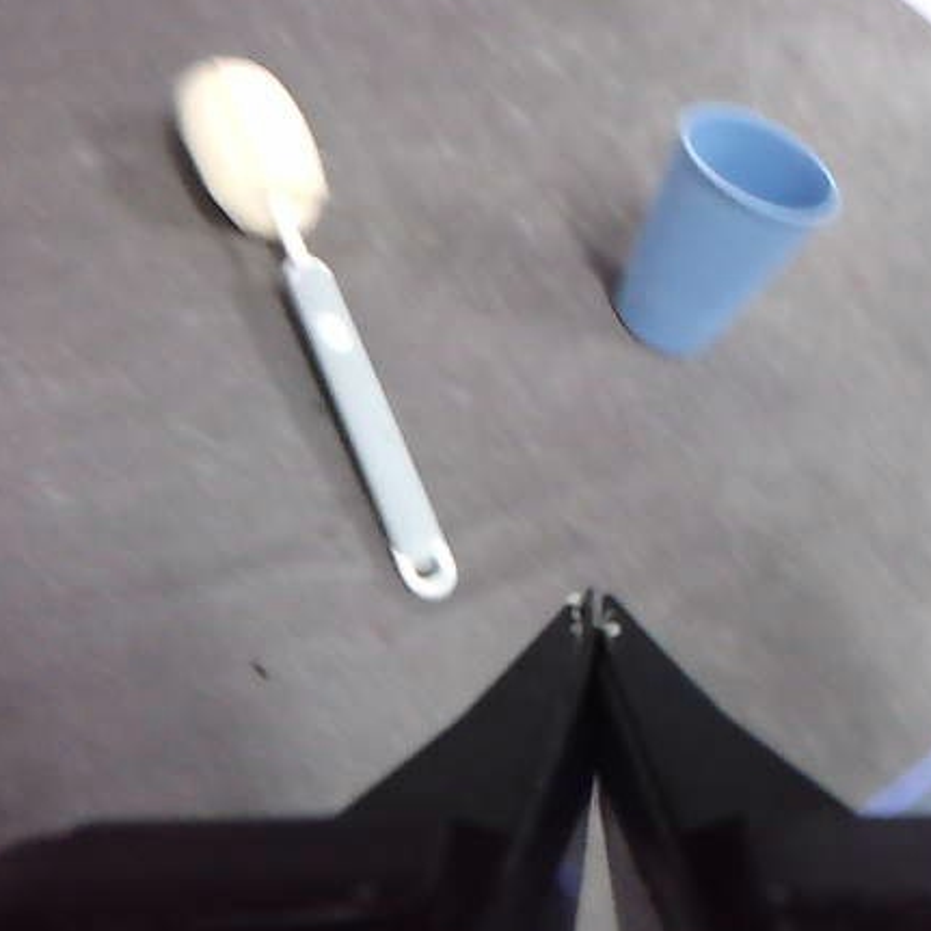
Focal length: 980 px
[request] Using pixel coordinates with the origin at the top-left corner, does the light blue cup have a smaller x value than the handle?
[reply] No.
[request] If every pixel's y were replaced by height minus y, which side would the light blue cup land on, left or right?
[reply] Right.
[request] If the gripper slid straight sideways into the handle, which side of the handle, as the camera sees it, would not take the hit, left or right?
[reply] Left.
[request] If rows were numbered upward starting from the bottom edge, which of the handle or the light blue cup would be in a higher-numbered row?
[reply] The light blue cup.
